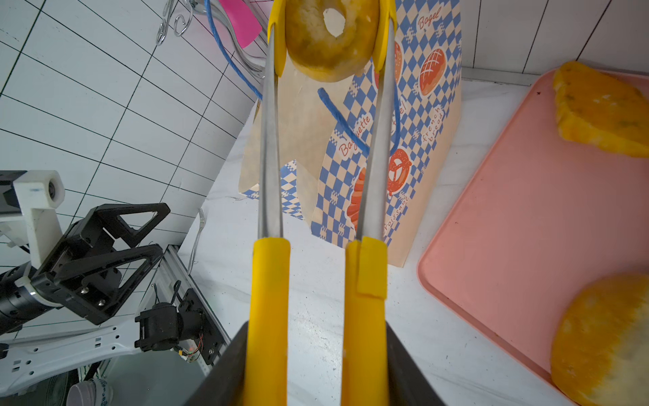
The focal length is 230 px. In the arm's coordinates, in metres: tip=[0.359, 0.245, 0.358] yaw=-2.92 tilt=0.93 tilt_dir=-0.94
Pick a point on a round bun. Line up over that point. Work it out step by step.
Round bun: pixel (328, 57)
Where the gripper would land: (317, 332)
Gap right in the image ~ 0.017 m
Gap up in the image ~ 0.116 m
Image right, in the arm's axes = (cos(yaw), sin(yaw)) = (cos(-2.92), sin(-2.92)) = (-0.976, -0.220)
Image up, in the arm's axes = (-sin(yaw), cos(yaw)) = (0.220, -0.976)
Move = gap right * image right + gap up * image up = 0.017 * (-0.976, -0.220) + 0.116 * (0.220, -0.976) = (0.009, -0.117) m
Target = tip + move = (0.359, 0.245) + (0.009, -0.117) = (0.368, 0.128) m
Length of the move = sqrt(0.009**2 + (-0.117)**2) = 0.117 m
Lined up to begin with (within 0.02 m)? 0.117 >= 0.02, so no
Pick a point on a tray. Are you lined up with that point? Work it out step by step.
Tray: pixel (546, 224)
Where the gripper would land: (317, 332)
Gap right in the image ~ 0.189 m
Gap up in the image ~ 0.102 m
Image right, in the arm's axes = (cos(yaw), sin(yaw)) = (cos(-2.92), sin(-2.92)) = (-0.976, -0.220)
Image up, in the arm's axes = (-sin(yaw), cos(yaw)) = (0.220, -0.976)
Move = gap right * image right + gap up * image up = 0.189 * (-0.976, -0.220) + 0.102 * (0.220, -0.976) = (-0.162, -0.141) m
Target = tip + move = (0.359, 0.245) + (-0.162, -0.141) = (0.197, 0.104) m
Length of the move = sqrt((-0.162)**2 + (-0.141)**2) = 0.215 m
Lined up (within 0.02 m)? 0.215 >= 0.02, so no
